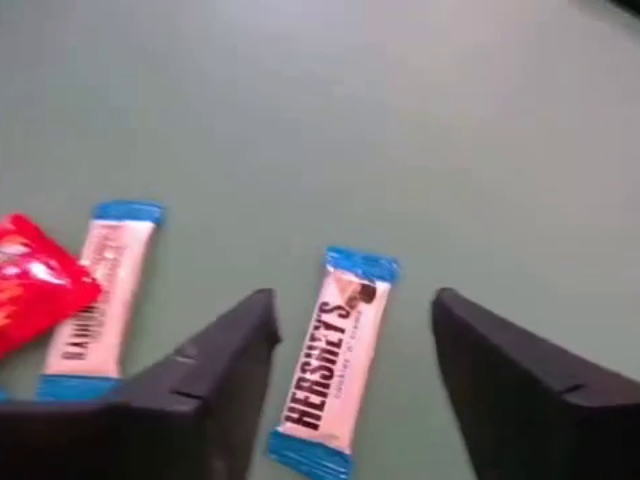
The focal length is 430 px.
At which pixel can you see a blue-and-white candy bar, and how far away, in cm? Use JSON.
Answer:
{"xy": [330, 350], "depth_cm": 18.3}

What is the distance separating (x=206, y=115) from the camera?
24.0cm

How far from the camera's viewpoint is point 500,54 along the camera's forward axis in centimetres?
26.9

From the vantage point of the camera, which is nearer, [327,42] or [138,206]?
[138,206]

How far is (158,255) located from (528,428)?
17.3 centimetres

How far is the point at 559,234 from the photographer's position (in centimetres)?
21.3

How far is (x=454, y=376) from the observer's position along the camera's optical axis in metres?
0.092

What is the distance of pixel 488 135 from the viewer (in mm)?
240

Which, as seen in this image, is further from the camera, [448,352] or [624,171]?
[624,171]

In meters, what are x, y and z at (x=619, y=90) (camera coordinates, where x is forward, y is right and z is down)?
(0.259, 0.181, -0.091)

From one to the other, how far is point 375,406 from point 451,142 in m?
0.145

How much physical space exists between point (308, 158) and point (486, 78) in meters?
0.123

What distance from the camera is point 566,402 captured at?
59 millimetres

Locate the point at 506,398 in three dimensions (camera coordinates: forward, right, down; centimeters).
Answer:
(7.3, 3.2, 2.7)

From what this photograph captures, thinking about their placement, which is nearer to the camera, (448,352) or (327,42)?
(448,352)

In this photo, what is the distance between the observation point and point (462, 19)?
0.283m

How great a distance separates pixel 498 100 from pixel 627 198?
8.7 centimetres

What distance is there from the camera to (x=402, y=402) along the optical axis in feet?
0.576
